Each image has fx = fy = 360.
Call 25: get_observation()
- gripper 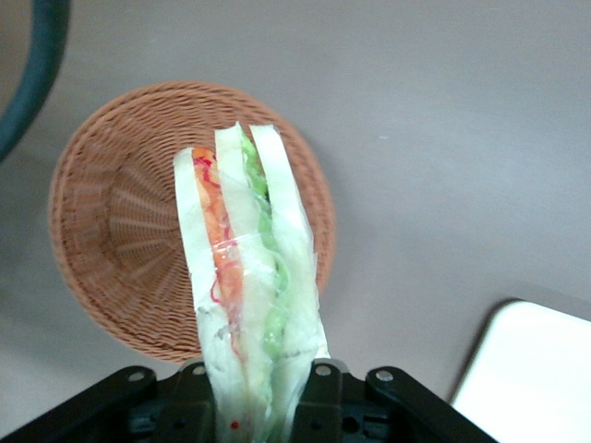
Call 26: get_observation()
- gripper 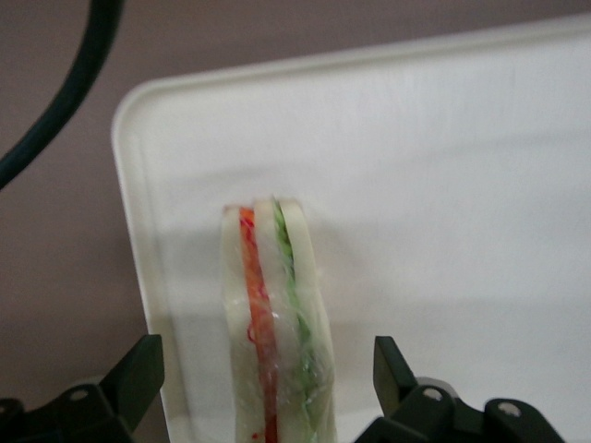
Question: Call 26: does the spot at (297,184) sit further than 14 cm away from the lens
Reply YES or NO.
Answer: YES

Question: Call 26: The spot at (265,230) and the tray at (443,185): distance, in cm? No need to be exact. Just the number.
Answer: 11

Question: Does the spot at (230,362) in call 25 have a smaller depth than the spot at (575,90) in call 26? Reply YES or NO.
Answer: YES

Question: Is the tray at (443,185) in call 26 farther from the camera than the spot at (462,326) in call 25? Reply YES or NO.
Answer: NO

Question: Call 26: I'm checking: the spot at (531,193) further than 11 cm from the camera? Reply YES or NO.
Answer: YES

